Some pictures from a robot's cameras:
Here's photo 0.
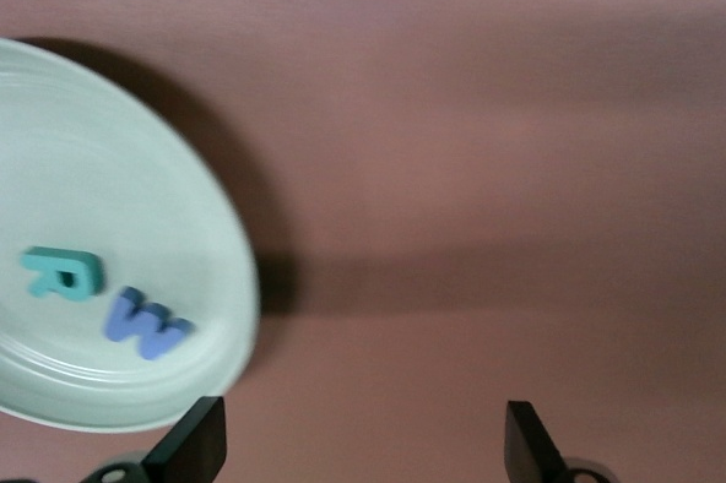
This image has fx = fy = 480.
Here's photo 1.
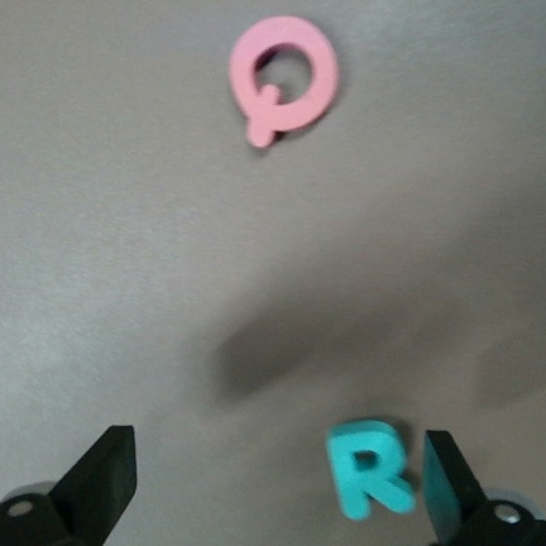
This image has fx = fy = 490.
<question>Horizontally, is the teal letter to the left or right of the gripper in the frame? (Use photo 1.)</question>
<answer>right</answer>
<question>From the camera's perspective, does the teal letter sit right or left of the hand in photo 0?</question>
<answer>left</answer>
